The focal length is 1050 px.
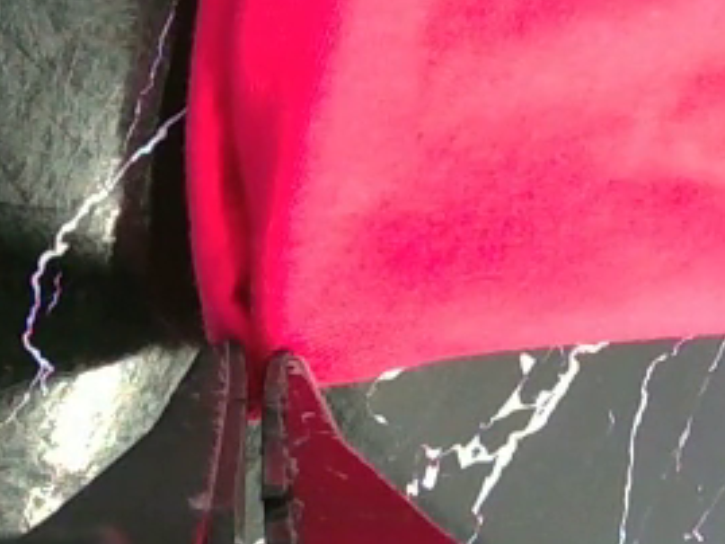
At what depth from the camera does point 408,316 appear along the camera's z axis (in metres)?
0.16

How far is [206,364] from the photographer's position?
13.9 centimetres

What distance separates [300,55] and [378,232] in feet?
0.10

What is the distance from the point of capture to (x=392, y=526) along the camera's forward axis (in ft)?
0.29

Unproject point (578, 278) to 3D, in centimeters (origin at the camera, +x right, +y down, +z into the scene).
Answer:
(3.7, 0.1, 18.6)

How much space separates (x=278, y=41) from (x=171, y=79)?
17 mm

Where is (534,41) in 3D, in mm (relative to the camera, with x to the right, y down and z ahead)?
(26, -35, 162)

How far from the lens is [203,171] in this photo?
0.14 meters

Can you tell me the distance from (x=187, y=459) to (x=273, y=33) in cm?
6.0

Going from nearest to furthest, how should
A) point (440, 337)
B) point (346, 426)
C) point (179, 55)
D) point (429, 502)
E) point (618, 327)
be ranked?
point (429, 502)
point (346, 426)
point (179, 55)
point (440, 337)
point (618, 327)

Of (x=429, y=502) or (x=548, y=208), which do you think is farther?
(x=548, y=208)

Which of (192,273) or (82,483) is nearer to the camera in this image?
(82,483)

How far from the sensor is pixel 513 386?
21.1 centimetres

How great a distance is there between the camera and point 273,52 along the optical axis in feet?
0.45

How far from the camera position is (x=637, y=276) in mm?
196

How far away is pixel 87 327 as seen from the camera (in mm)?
146

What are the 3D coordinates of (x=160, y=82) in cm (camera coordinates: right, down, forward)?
(-2.8, -2.6, 14.1)

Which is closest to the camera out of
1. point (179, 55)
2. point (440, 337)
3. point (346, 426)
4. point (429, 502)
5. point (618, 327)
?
point (429, 502)

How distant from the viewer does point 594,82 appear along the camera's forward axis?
173mm

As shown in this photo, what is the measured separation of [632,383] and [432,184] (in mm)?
100

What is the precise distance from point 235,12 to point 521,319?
7.6 centimetres

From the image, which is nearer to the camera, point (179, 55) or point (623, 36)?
point (179, 55)

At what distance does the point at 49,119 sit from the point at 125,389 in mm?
43
